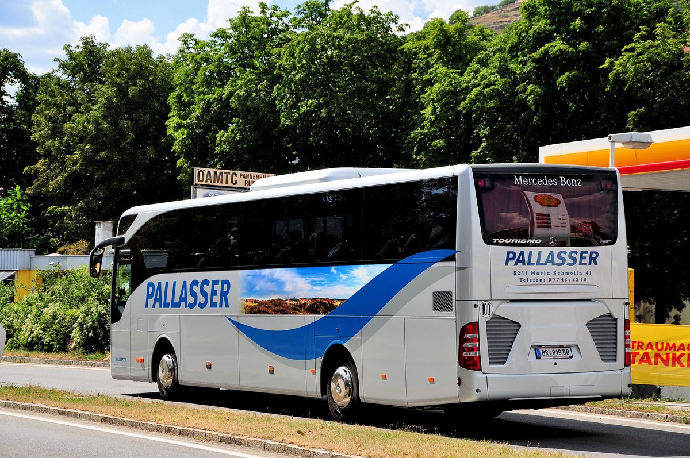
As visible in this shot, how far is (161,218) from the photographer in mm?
17422

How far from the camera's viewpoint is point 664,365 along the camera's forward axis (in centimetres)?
1541

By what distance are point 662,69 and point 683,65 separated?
98 cm

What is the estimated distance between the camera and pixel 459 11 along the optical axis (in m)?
44.0

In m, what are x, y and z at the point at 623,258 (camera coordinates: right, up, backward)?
(3.62, -0.39, -11.95)

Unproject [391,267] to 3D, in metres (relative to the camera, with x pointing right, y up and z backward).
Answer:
(0.62, -0.52, -12.40)

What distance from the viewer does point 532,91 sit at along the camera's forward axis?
31062 millimetres

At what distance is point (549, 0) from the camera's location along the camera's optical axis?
31.9 m

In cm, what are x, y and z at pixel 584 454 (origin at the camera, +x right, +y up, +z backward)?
(262, -246, -1005)

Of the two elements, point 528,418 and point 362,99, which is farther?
point 362,99

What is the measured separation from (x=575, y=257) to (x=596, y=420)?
3.42 meters

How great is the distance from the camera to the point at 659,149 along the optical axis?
1730cm

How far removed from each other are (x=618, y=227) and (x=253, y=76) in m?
32.6

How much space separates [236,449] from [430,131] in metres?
27.3

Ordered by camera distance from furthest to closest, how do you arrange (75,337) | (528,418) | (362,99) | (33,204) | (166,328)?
(33,204)
(362,99)
(75,337)
(166,328)
(528,418)

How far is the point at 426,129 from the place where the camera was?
3703 cm

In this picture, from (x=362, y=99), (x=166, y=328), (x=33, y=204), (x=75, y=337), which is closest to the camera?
(x=166, y=328)

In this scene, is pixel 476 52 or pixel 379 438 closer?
pixel 379 438

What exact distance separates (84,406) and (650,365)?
9.33 meters

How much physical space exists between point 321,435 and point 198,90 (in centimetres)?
3699

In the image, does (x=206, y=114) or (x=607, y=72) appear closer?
(x=607, y=72)

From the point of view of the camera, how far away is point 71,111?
58.5 metres

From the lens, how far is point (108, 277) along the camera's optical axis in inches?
1216
